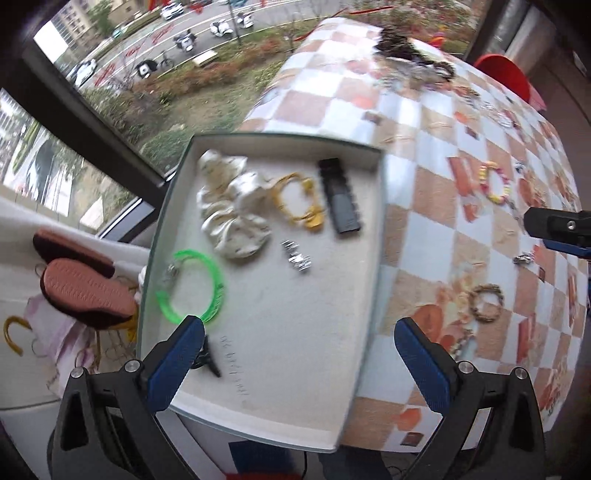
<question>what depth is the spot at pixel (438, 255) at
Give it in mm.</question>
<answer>212 mm from the camera.</answer>
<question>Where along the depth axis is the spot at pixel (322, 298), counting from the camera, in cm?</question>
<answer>It's about 20.4 cm away.</answer>
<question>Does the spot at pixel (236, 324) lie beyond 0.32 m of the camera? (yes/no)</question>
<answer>No</answer>
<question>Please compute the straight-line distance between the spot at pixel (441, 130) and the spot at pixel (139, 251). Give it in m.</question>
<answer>That's roughly 0.834 m.</answer>
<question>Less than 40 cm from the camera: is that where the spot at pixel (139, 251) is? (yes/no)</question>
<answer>No</answer>
